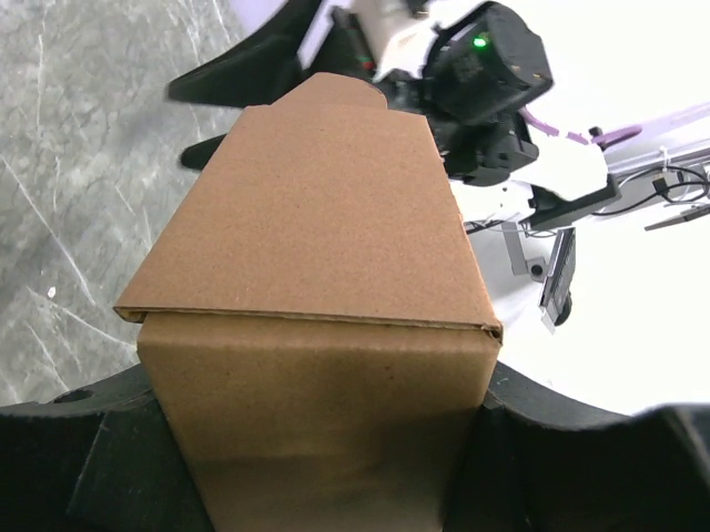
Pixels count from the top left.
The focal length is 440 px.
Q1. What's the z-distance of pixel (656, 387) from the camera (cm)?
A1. 139.6 cm.

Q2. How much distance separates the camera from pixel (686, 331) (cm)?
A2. 118.5 cm.

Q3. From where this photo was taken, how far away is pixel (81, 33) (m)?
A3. 0.387 m.

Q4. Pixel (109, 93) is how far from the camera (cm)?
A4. 39.8 cm.

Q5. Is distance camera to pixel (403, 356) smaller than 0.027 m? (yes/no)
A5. No.

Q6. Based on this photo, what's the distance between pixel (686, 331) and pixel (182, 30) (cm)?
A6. 138.6 cm.

